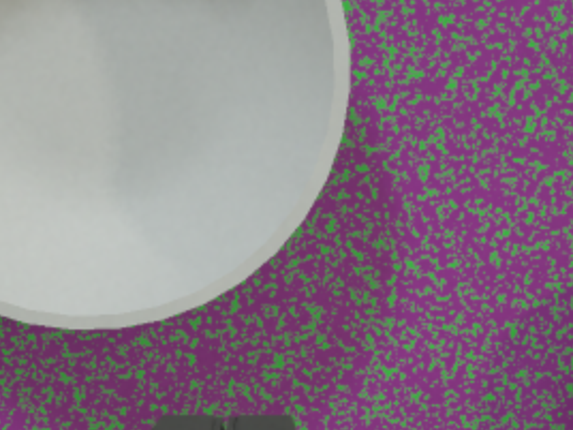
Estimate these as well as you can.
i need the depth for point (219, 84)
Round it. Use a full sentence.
Point (219, 84) sits 21cm from the camera.
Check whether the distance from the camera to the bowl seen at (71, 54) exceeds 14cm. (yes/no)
yes
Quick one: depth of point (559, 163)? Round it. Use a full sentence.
The estimated depth of point (559, 163) from the camera is 22cm.
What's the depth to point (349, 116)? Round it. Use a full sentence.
Looking through the camera, point (349, 116) is about 22cm away.
